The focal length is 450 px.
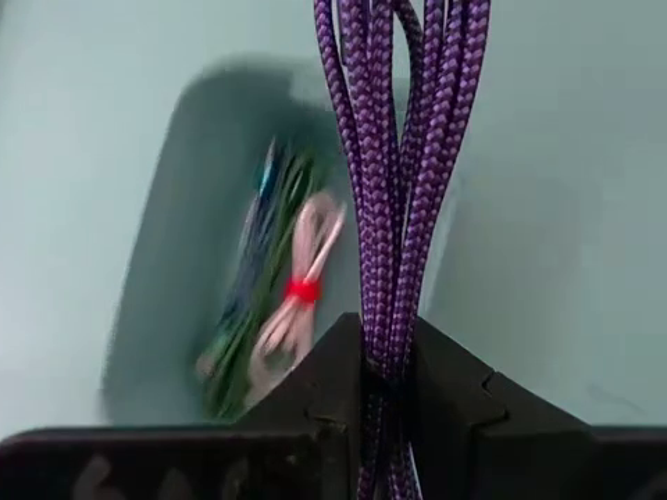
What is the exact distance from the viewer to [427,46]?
90 millimetres

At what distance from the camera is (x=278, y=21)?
0.31 metres

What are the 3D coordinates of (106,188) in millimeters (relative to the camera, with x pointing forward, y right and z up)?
(327, -165, 45)

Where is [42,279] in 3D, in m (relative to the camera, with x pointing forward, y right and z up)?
(0.334, -0.216, -0.022)

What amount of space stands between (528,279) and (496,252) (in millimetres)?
24

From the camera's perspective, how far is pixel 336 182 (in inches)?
11.32

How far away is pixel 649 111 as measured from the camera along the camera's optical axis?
0.828 feet

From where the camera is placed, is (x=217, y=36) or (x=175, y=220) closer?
(x=175, y=220)

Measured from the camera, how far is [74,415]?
319 millimetres

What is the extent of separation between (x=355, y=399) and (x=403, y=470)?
0.04 meters

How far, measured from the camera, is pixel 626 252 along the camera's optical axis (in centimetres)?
25.0

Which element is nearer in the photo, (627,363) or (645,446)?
(645,446)

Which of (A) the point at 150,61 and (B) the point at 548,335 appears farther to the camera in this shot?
(A) the point at 150,61

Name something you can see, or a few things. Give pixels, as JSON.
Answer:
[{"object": "dark blue-purple braided cable", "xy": [399, 165]}]

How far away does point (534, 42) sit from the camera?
0.27 meters

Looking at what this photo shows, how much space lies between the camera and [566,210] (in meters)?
0.26

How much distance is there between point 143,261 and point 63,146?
0.562 feet

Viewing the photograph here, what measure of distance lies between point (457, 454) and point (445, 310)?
0.21m
